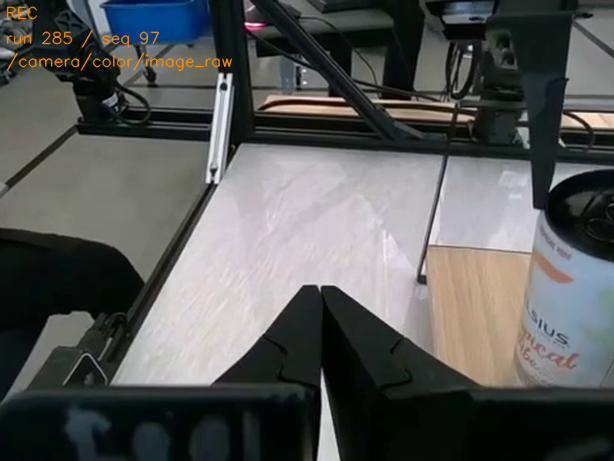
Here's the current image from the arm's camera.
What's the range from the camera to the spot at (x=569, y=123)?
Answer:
64.0 centimetres
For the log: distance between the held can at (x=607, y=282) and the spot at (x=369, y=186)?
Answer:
37.5 centimetres
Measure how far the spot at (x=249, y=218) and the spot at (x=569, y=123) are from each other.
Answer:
50.2 centimetres
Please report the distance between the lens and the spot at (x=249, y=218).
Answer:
49.8 centimetres
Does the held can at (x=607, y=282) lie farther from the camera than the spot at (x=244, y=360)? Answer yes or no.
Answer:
yes
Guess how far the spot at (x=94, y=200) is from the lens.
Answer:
193.8 centimetres
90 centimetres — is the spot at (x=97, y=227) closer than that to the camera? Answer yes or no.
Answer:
no
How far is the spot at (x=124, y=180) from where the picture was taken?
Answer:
207.7 centimetres
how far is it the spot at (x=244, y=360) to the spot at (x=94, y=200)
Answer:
214.4 centimetres
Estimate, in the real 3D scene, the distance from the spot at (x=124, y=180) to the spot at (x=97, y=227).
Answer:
38.5 centimetres
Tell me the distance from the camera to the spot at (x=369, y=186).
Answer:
54.6 centimetres
